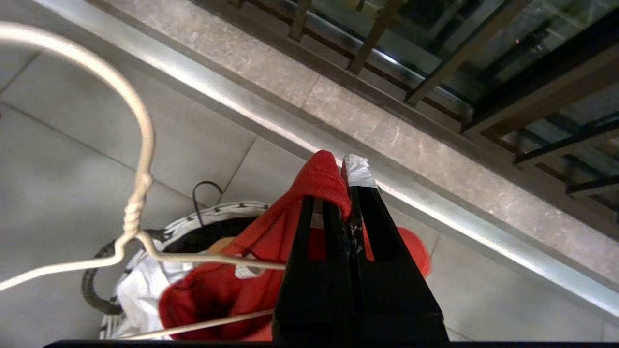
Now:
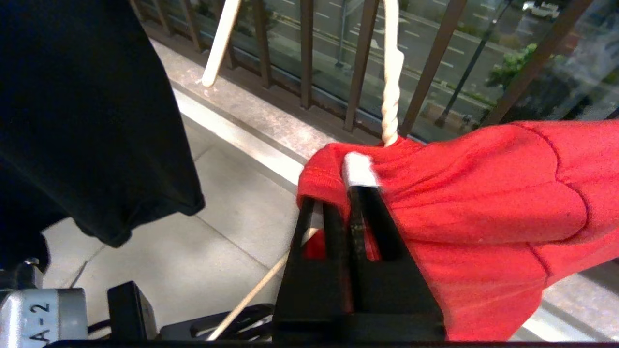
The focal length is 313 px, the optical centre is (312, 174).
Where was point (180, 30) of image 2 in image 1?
out of view
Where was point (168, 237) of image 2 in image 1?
[18, 161]
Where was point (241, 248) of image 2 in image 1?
[125, 164]
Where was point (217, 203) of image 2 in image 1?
[83, 110]
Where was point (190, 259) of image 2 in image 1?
[58, 184]
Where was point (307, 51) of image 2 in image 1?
out of view
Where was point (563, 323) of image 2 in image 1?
[454, 202]
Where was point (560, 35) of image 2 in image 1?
out of view
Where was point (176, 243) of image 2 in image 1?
[34, 167]
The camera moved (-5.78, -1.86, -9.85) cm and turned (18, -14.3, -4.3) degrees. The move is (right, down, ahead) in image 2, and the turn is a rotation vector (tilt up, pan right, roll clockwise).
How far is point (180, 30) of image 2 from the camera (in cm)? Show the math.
Same point in image 1: out of view, so can't triangulate
Depth ~ 102.1 cm
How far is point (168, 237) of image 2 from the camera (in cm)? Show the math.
Same point in image 1: (18, 161)
Lens distortion: too large to triangulate
Depth ~ 97.6 cm
